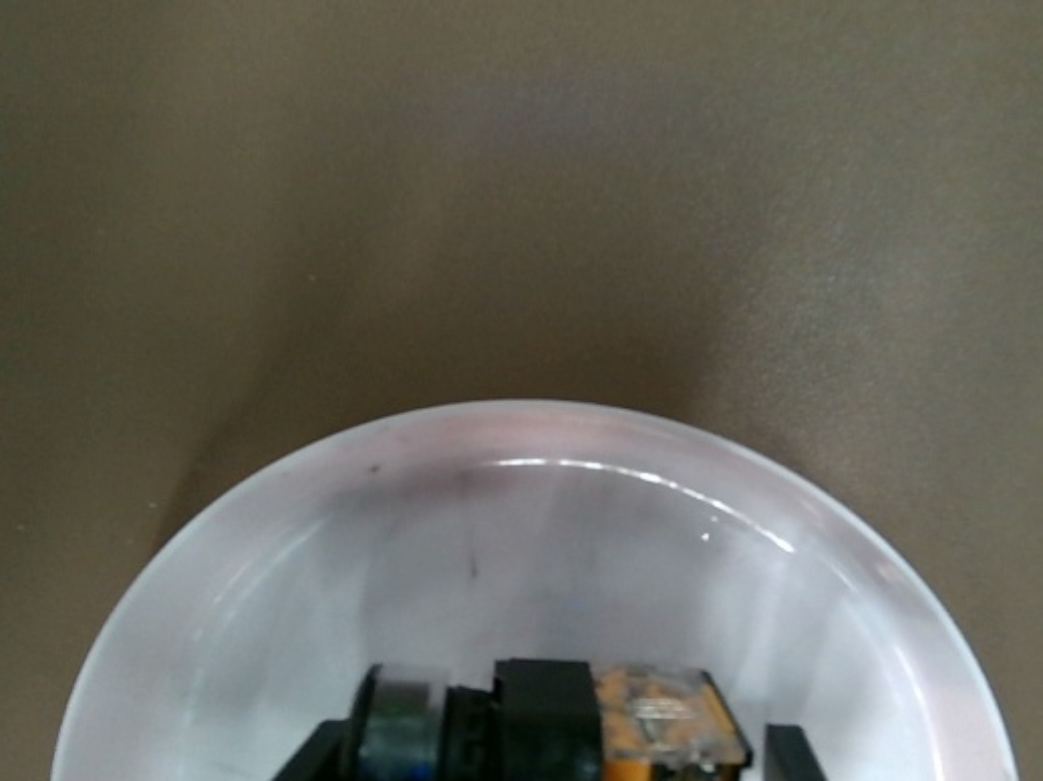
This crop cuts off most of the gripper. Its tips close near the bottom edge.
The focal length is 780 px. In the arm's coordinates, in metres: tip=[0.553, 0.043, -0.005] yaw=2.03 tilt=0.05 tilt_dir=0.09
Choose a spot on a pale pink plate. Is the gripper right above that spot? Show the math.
Pale pink plate: pixel (576, 514)
Going straight down, the gripper lands at: (569, 751)
Gap right in the picture ~ 0.002 m
Gap up in the picture ~ 0.051 m
Picture right, in the arm's axes = (cos(yaw), sin(yaw)) = (cos(2.03), sin(2.03)) = (-0.443, 0.896)
Picture up, in the arm's axes = (-sin(yaw), cos(yaw)) = (-0.896, -0.443)
Move = gap right * picture right + gap up * picture up = 0.002 * (-0.443, 0.896) + 0.051 * (-0.896, -0.443) = (-0.047, -0.021) m
New position = tip + move = (0.553, 0.043) + (-0.047, -0.021) = (0.506, 0.022) m
Distance to move = sqrt((-0.047)**2 + (-0.021)**2) = 0.051 m
Lined up (within 0.02 m)? 0.051 >= 0.02, so no
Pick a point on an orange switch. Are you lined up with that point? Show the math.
Orange switch: pixel (617, 769)
Going straight down, the gripper lands at: (569, 751)
Gap right in the picture ~ 0.010 m
Gap up in the picture ~ 0.015 m (measured in the arm's xy plane; from this camera angle, the point appears below the landing spot)
Picture right, in the arm's axes = (cos(yaw), sin(yaw)) = (cos(2.03), sin(2.03)) = (-0.443, 0.896)
Picture up, in the arm's axes = (-sin(yaw), cos(yaw)) = (-0.896, -0.443)
Move = gap right * picture right + gap up * picture up = 0.010 * (-0.443, 0.896) + 0.015 * (-0.896, -0.443) = (-0.018, 0.002) m
New position = tip + move = (0.553, 0.043) + (-0.018, 0.002) = (0.535, 0.045) m
Distance to move = sqrt((-0.018)**2 + 0.002**2) = 0.018 m
Lined up (within 0.02 m)? 0.018 < 0.02, so yes
